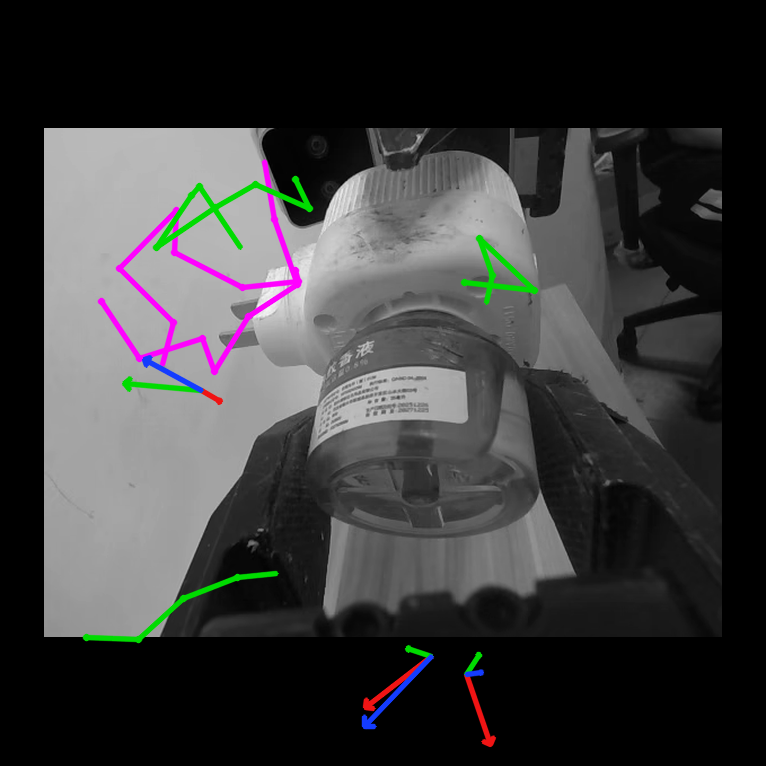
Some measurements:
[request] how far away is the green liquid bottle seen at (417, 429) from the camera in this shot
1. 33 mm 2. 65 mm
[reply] 2
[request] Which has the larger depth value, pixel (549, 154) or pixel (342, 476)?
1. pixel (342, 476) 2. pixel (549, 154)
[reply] 2
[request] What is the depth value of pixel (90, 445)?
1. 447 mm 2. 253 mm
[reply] 2
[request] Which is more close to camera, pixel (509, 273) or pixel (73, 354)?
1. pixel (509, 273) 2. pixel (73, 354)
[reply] 1
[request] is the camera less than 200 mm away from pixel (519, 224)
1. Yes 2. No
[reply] 1
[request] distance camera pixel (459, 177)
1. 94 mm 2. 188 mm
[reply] 1
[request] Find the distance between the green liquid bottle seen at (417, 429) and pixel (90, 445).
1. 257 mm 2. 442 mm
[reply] 1
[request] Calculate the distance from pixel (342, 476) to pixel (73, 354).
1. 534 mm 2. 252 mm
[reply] 2
